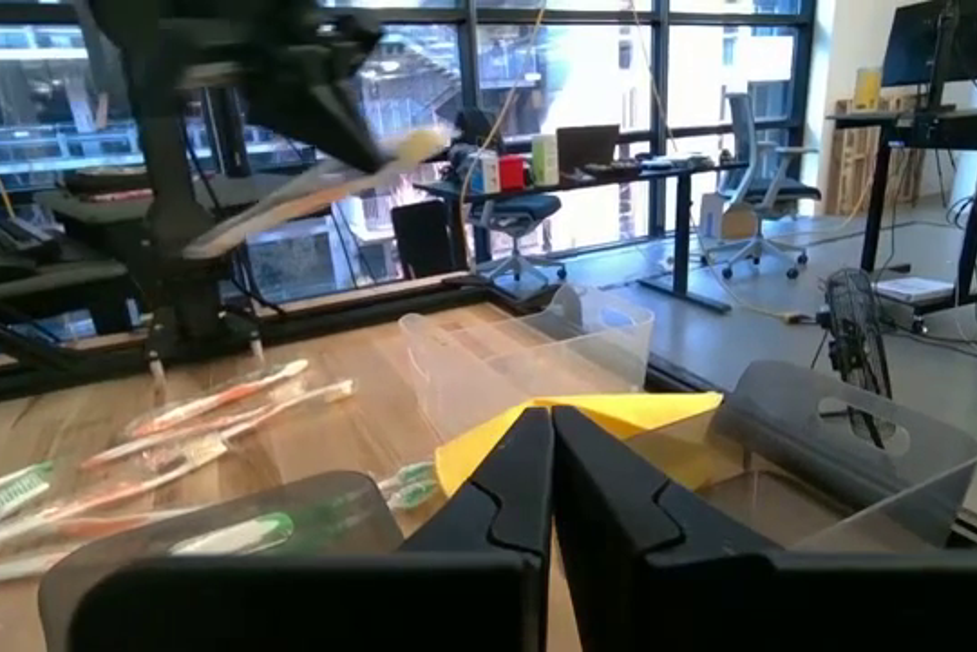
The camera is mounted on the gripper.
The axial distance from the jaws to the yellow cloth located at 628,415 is twenty-eight centimetres.
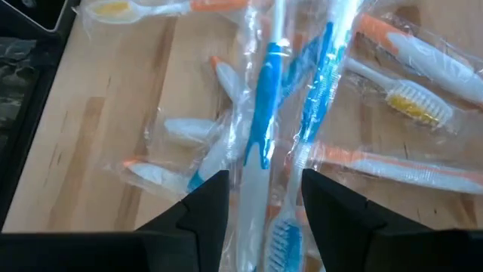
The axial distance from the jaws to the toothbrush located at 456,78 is three centimetres.
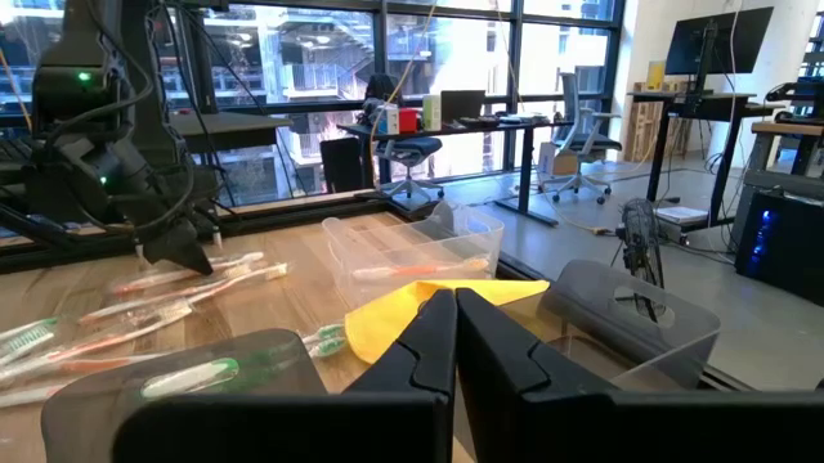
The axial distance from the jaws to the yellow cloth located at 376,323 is twenty-three centimetres.
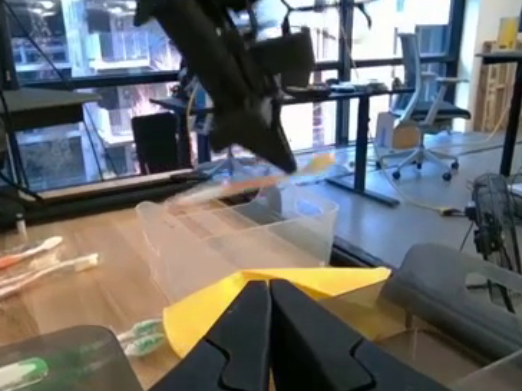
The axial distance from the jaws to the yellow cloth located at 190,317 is twenty-three centimetres.
